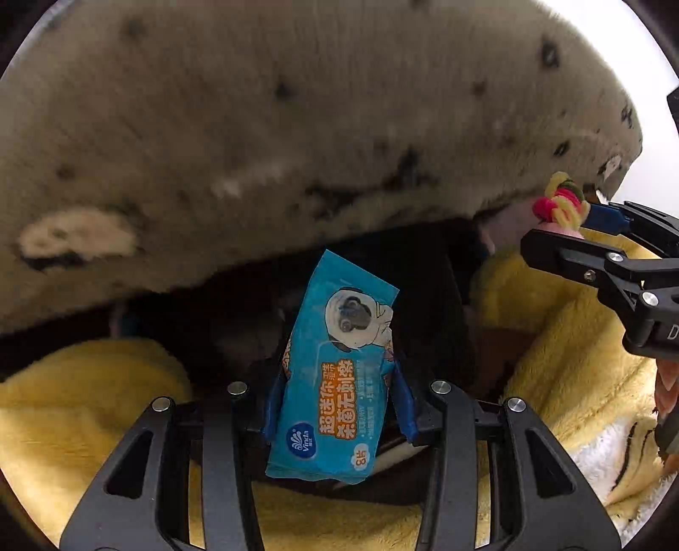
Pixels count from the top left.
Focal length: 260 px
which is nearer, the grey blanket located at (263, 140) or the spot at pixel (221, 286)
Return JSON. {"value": "grey blanket located at (263, 140)"}
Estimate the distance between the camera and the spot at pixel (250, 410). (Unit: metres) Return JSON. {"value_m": 0.069}
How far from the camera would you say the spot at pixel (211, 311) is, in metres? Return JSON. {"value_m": 0.422}
